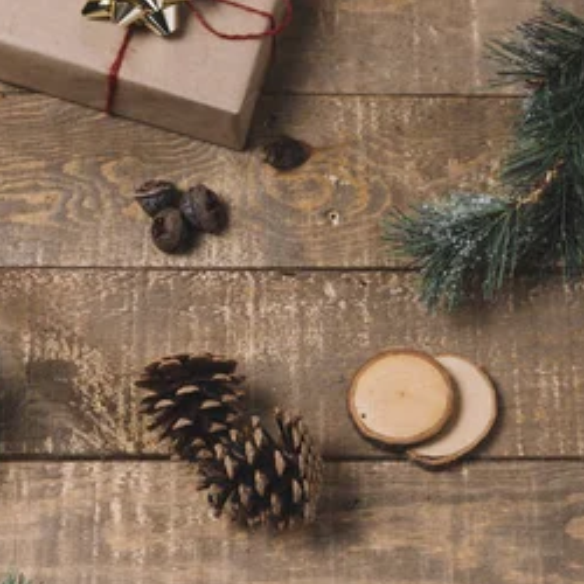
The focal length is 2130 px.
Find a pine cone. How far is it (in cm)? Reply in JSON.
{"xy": [265, 473], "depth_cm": 99.8}
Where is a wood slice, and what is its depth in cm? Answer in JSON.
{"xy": [466, 416], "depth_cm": 105.5}
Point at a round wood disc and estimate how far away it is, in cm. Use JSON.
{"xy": [400, 398], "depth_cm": 104.5}
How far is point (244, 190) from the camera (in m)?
1.084
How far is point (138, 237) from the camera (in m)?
1.077
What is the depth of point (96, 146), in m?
1.087
